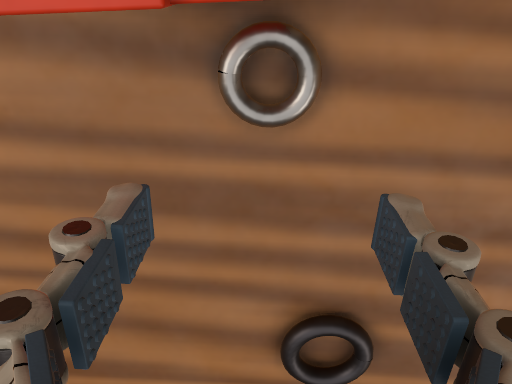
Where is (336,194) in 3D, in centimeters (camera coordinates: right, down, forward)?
(5.4, 0.2, 27.9)

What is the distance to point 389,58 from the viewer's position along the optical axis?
0.778ft

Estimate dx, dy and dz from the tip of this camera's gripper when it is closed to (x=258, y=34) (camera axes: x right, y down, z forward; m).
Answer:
(-0.001, -0.098, 0.081)

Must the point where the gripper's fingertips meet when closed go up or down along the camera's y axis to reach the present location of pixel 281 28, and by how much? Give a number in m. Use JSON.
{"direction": "up", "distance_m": 0.101}

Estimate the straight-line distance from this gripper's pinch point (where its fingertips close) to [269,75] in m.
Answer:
0.133

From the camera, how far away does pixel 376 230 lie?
0.482 feet

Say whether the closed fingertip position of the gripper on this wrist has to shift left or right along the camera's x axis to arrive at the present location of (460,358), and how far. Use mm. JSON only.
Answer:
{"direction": "right", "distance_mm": 48}

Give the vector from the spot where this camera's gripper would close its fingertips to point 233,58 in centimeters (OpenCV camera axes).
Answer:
(-1.5, -8.7, 8.6)

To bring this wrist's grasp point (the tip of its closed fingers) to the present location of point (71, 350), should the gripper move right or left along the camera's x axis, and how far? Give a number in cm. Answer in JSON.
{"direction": "left", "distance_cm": 4.6}

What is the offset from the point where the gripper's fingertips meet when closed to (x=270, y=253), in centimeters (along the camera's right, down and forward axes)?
(0.8, 3.2, 16.3)

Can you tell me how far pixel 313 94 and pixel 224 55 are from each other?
0.054 metres

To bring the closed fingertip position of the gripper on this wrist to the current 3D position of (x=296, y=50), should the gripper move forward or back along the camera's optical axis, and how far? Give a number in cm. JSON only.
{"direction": "forward", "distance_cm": 8.4}

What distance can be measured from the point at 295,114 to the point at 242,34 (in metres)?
0.053

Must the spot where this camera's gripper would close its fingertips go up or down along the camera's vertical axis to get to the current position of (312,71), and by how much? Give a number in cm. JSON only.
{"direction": "up", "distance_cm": 8.0}

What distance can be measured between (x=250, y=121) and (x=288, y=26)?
0.056 m

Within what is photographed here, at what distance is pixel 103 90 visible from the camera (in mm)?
250

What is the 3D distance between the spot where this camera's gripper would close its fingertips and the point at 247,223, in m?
0.152

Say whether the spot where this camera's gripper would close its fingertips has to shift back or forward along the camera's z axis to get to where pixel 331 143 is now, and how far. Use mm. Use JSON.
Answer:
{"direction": "forward", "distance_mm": 123}

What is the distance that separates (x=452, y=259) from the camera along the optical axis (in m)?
0.109

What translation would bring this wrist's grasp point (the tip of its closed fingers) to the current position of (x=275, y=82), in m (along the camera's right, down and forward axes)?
(0.009, -0.079, 0.106)
